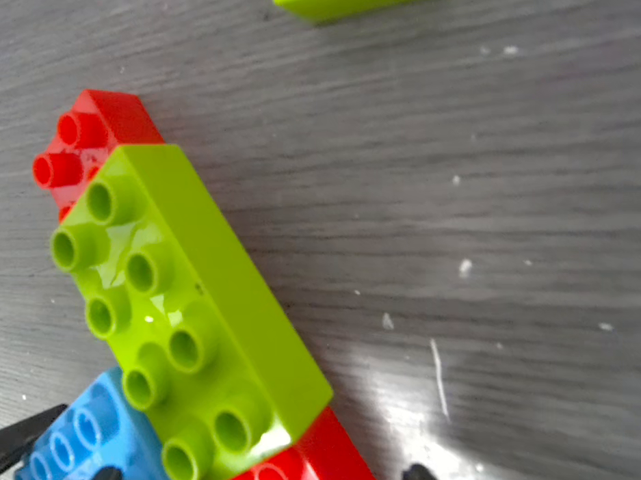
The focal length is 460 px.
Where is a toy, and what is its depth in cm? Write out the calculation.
Position in the image: (228, 385)
Endpoints: (93, 181), (265, 457)
Size in the image = sqrt((265 - 93)^2 + (457 - 181)^2) = 325 px
Physical size: about 6.6 cm
Depth = focal length * physical size / size in the image = 460 * 6.6 / 325 = 9.3 cm
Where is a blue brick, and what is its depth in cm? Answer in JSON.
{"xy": [100, 434], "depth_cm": 10.2}
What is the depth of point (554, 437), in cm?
9.5
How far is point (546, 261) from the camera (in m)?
0.091
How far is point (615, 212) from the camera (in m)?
0.085
